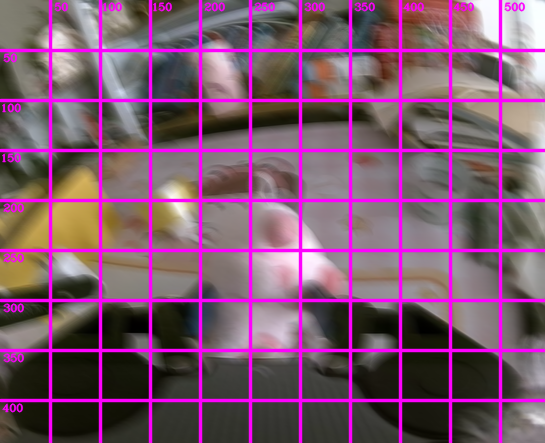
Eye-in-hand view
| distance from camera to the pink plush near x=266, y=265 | 4.6 in. |
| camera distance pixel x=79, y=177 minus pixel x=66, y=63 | -6.5 in. |
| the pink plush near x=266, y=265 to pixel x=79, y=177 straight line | 13.5 in. |
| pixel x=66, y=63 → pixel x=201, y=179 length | 23.1 in. |
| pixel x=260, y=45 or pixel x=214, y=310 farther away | Pixel x=260, y=45. |
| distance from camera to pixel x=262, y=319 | 4.5 in. |
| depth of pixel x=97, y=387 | 1.6 in. |
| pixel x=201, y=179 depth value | 17.0 in. |
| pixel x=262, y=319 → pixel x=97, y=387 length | 3.3 in. |
